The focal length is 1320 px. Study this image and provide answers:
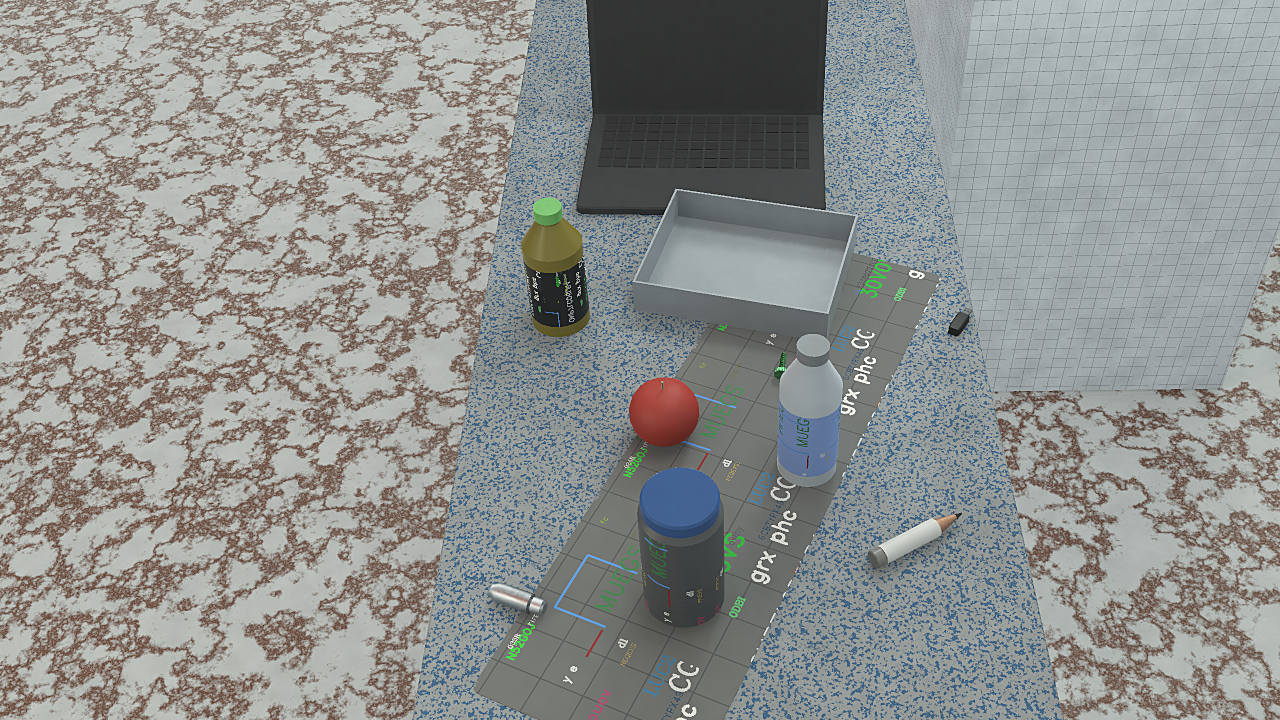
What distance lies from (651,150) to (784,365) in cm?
41.4

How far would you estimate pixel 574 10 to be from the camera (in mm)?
1961

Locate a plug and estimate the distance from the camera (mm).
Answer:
(959, 322), 1424 mm

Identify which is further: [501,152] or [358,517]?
[501,152]

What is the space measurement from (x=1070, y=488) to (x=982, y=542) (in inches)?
45.14

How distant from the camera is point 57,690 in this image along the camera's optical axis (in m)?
2.102

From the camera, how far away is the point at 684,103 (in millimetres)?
1723

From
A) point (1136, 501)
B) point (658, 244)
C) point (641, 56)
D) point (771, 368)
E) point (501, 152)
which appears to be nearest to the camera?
point (771, 368)

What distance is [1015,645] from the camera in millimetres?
1148

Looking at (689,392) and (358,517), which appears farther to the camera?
(358,517)

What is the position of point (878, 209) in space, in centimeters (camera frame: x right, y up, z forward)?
(28.6, 18.1, 158.9)

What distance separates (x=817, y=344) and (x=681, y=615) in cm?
27.0

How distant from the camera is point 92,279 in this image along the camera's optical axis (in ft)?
9.295

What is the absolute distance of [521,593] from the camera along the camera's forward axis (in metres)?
1.190

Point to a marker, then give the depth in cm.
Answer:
(909,540), 121.3 cm

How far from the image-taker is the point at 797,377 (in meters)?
1.204

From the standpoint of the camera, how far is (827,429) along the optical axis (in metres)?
1.233

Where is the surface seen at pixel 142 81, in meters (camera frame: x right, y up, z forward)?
(-1.276, 0.714, 3.395)

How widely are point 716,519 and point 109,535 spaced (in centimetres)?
159.0
